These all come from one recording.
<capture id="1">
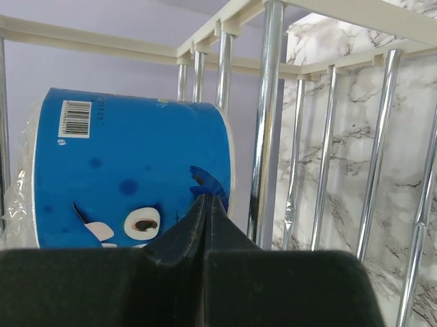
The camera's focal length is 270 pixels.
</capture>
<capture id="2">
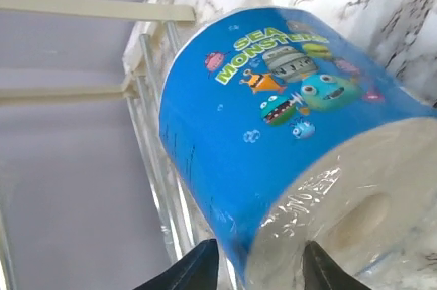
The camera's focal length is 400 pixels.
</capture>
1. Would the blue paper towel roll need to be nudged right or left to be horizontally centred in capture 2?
left
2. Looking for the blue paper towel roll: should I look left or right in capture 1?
left
